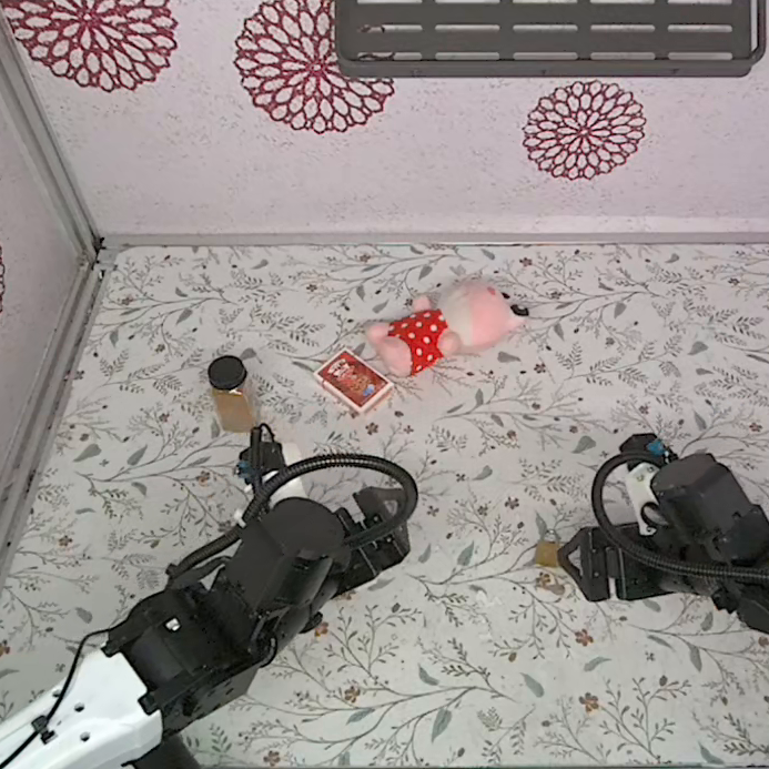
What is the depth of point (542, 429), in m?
1.030
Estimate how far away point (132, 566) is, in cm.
91.6
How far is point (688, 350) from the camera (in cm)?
111.1
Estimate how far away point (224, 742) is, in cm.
80.1
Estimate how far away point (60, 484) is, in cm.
97.8
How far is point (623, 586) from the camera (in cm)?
73.9
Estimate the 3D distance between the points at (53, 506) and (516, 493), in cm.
54.0
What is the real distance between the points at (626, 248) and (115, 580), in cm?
81.2
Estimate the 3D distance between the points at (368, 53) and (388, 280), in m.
0.312
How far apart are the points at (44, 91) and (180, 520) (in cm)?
58.6
